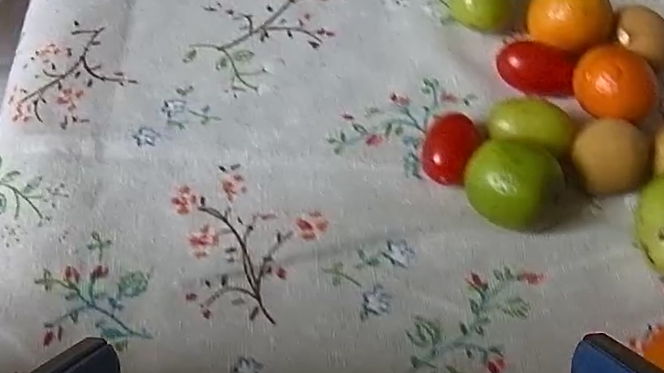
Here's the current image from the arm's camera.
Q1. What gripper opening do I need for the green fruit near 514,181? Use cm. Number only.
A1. 2.9

